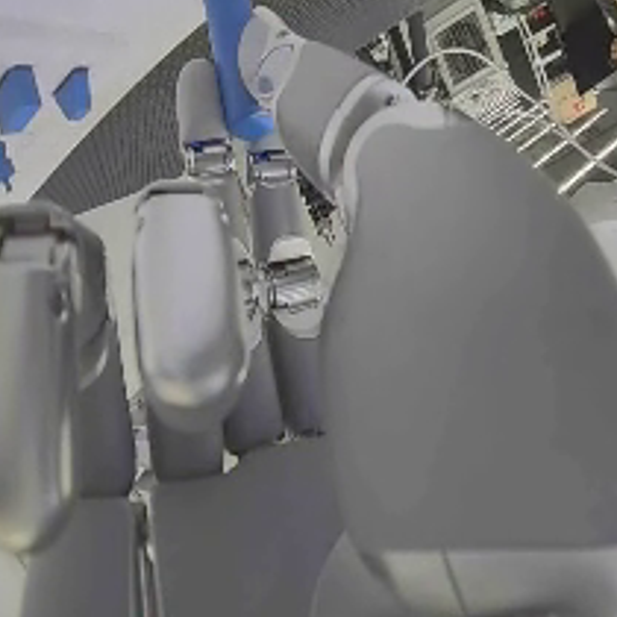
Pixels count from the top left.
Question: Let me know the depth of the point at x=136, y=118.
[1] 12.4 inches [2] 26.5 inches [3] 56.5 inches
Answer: 1

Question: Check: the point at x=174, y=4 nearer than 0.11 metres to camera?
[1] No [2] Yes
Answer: 1

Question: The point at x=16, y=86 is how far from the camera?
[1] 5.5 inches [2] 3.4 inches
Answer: 1

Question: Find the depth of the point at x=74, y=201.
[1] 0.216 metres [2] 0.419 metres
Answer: 2

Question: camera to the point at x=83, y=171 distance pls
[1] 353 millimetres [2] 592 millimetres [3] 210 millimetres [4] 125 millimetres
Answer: 1

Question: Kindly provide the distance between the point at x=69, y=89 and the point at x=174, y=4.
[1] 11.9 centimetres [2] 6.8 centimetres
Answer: 2

